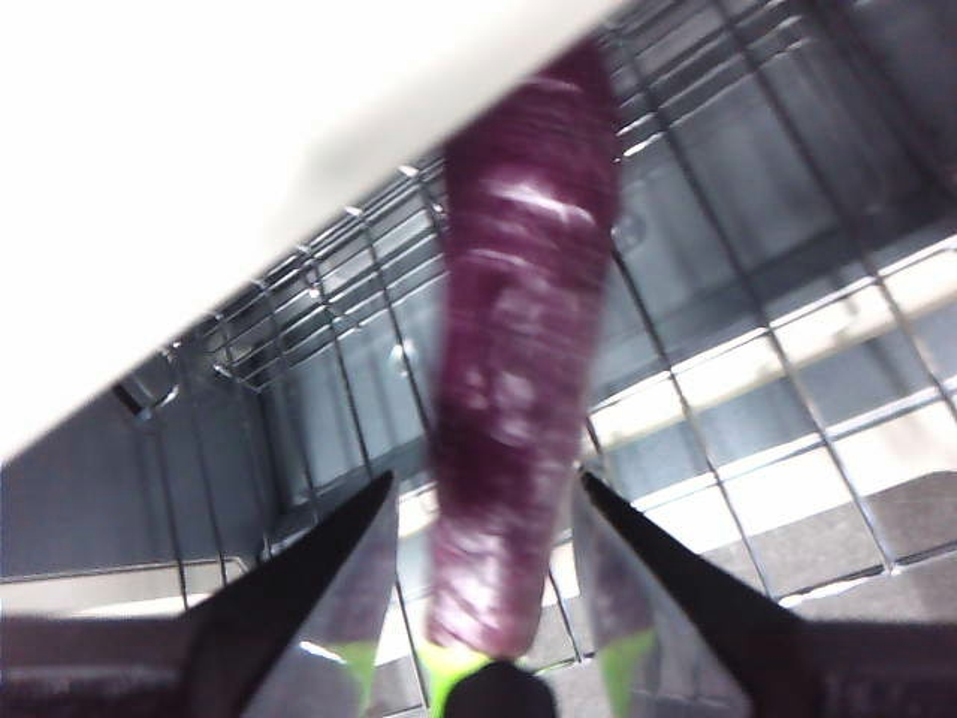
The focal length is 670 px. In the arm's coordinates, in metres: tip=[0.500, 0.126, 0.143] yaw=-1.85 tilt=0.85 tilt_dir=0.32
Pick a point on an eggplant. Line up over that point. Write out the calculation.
Eggplant: at (525, 374)
Spot straight below the gripper: (496, 488)
Offset right in the image ≈ 0.009 m
Offset up in the image ≈ 0.021 m
Image right, in the arm's axes = (cos(yaw), sin(yaw)) = (cos(-1.85), sin(-1.85)) = (-0.276, -0.961)
Image up, in the arm's axes = (-sin(yaw), cos(yaw)) = (0.961, -0.276)
Move = offset right · image right + offset up · image up = 0.009 · (-0.276, -0.961) + 0.021 · (0.961, -0.276) = (0.018, -0.014) m
New position = tip + move = (0.500, 0.126) + (0.018, -0.014) = (0.518, 0.112) m
Distance to move = √(0.018² + (-0.014)²) = 0.023 m
Lined up already (within 0.02 m)? 0.023 ≥ 0.02, so no
